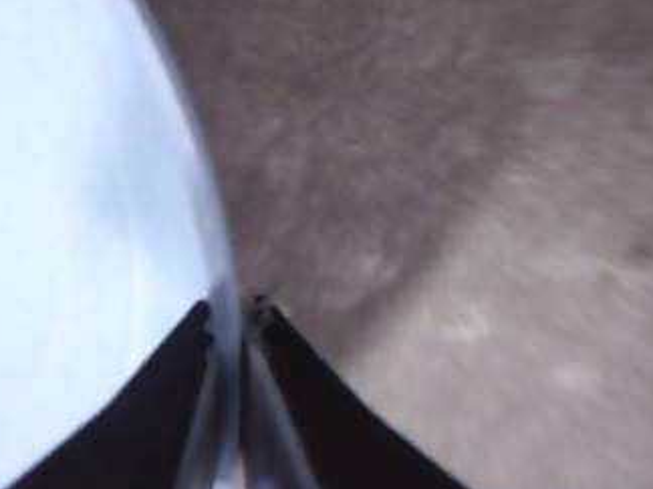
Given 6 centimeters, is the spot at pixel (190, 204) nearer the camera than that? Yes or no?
no

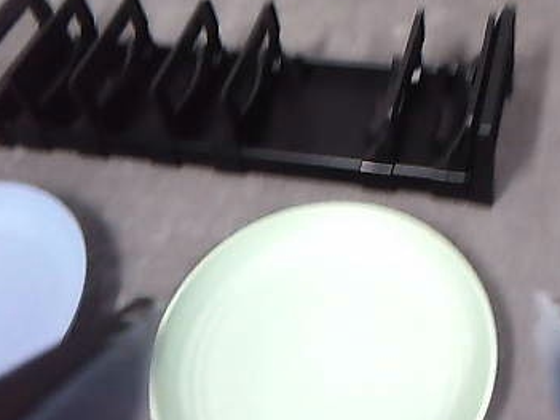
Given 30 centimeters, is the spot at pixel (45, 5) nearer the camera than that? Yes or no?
no

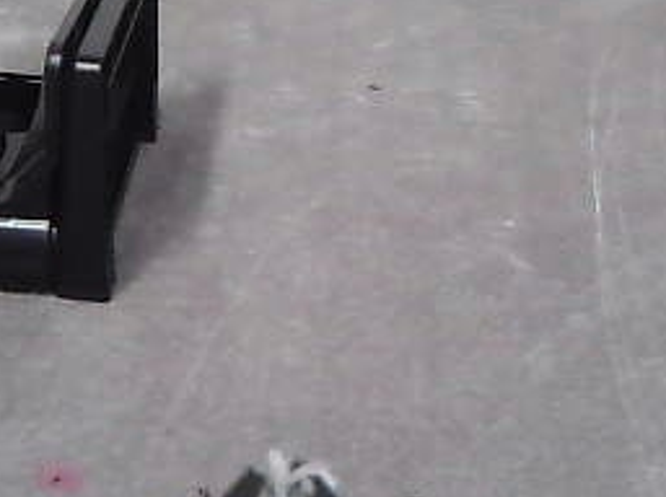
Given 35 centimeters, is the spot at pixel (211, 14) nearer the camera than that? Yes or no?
no

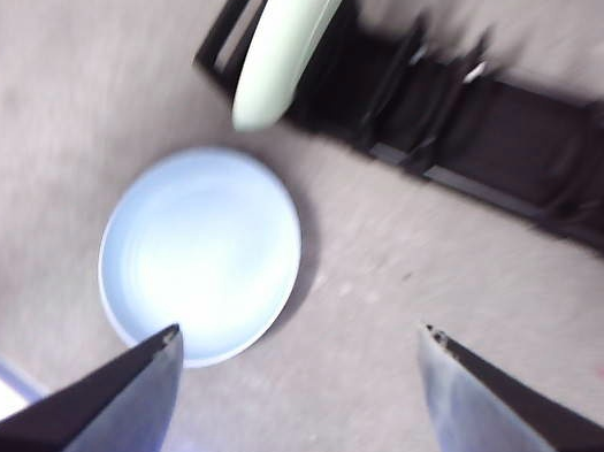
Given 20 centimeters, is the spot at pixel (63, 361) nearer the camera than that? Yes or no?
no

